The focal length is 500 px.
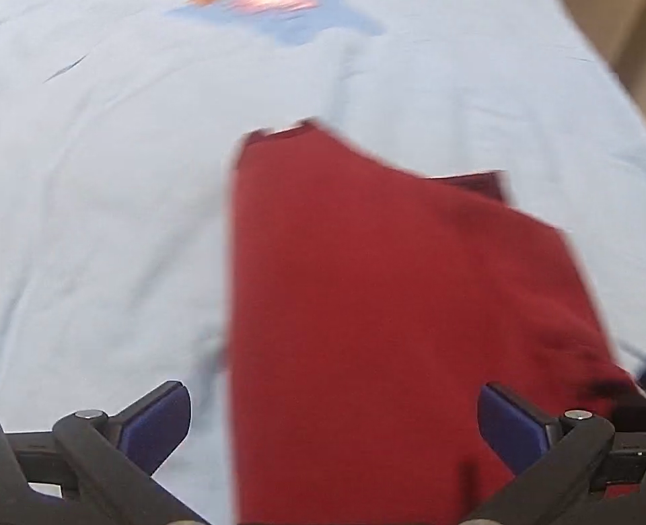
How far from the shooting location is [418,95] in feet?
1.608

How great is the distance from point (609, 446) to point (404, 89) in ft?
1.524

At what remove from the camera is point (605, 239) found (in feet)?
1.267

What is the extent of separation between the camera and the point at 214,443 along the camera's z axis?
0.754 feet

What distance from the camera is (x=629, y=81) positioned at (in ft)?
6.716

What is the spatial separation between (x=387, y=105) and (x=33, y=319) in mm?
362

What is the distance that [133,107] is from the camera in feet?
1.307

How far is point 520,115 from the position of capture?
0.506m

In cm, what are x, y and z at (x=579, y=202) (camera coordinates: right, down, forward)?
(23.3, -5.6, 41.8)

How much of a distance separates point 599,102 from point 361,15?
341 millimetres

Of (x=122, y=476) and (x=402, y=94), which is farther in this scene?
(x=402, y=94)

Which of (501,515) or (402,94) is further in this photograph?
(402,94)

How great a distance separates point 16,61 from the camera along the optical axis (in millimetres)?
432

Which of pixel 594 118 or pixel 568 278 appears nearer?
pixel 568 278

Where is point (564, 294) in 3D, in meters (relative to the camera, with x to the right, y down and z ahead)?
(0.156, 0.020, 0.299)

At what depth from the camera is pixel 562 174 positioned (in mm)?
443

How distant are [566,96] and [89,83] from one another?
21.47 inches
